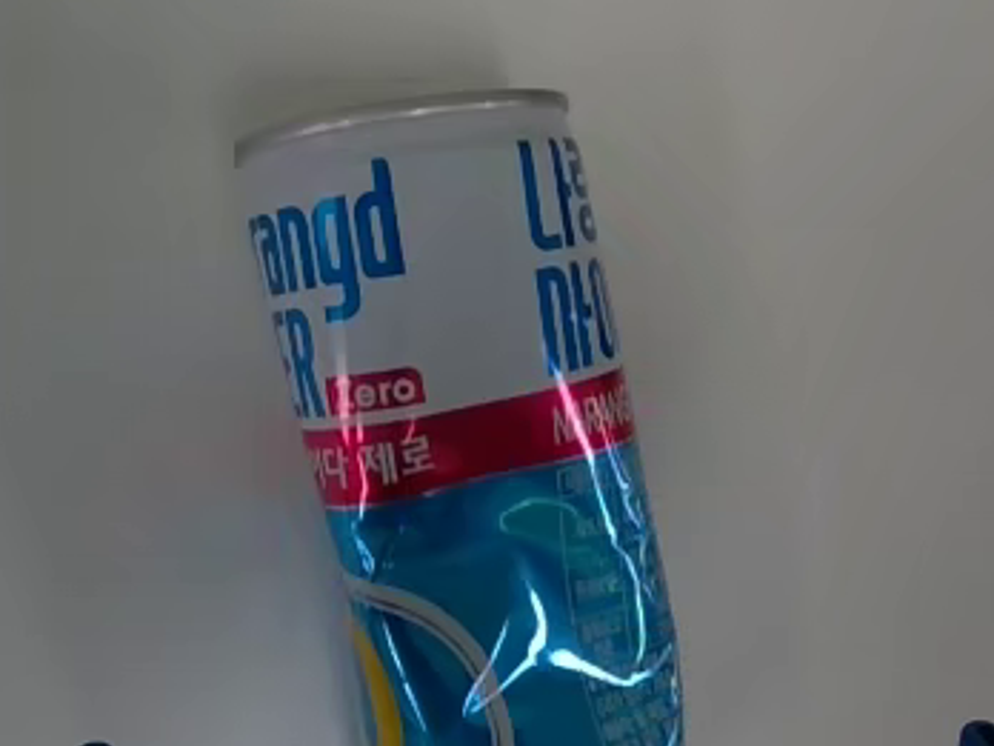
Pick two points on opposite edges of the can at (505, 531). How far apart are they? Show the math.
Actual size ≈ 4.9 cm
Opposite edges: (337, 567), (647, 502)
Size in the image = √((647 - 337)² + (567 - 502)²) = 317 px
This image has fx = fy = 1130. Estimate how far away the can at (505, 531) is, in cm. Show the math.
Distance from the camera = focal length × actual size / size in the image = 1130 × 4.9 / 317 = 17.5 cm
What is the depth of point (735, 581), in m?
0.227
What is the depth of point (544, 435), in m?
0.161
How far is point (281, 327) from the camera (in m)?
0.162
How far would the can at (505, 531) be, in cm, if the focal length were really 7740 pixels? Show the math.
Distance from the camera = focal length × actual size / size in the image = 7740 × 4.9 / 317 = 119.6 cm
